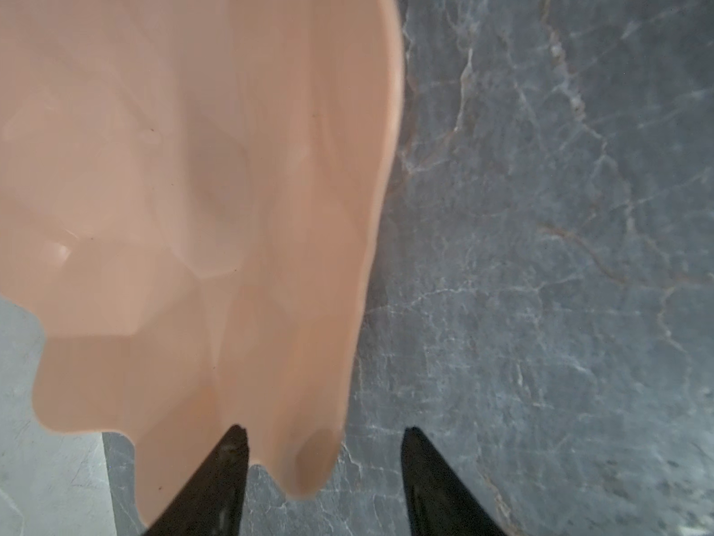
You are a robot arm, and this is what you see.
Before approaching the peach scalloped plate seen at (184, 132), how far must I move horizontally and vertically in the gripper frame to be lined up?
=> 2.9 in to the left, 3.0 in up
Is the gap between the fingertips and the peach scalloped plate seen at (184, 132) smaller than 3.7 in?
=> nope
